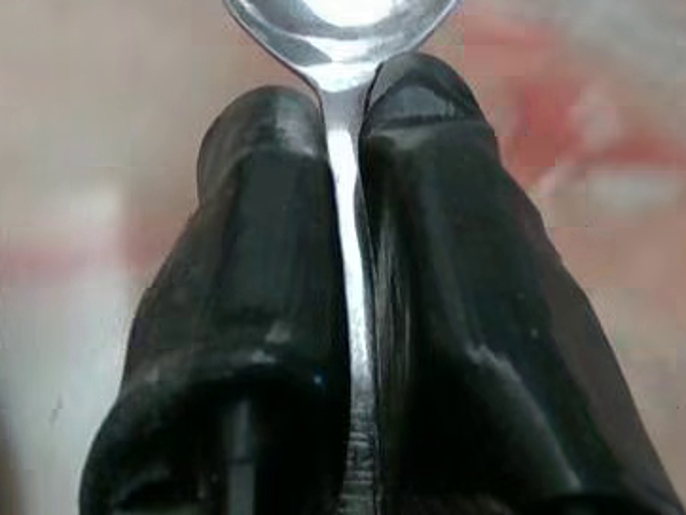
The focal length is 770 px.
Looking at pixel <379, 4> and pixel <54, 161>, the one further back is pixel <54, 161>.
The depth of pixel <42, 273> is 7 inches.
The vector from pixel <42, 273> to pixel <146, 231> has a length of 1 inch.
